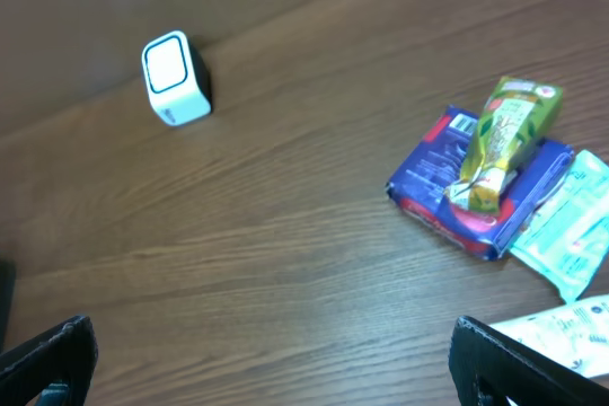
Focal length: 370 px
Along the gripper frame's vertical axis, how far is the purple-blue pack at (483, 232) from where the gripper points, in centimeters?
Down by 8.9 centimeters.
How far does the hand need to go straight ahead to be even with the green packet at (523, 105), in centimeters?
25.1 centimeters.
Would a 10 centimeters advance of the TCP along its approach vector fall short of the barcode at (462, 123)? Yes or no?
Yes.
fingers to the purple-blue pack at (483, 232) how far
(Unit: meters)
0.297 meters.
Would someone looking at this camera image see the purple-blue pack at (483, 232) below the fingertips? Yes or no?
No.
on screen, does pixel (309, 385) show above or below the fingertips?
Below.
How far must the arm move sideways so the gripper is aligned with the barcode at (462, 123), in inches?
Right by 7.8 inches.
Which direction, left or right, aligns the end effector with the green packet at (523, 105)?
Right.
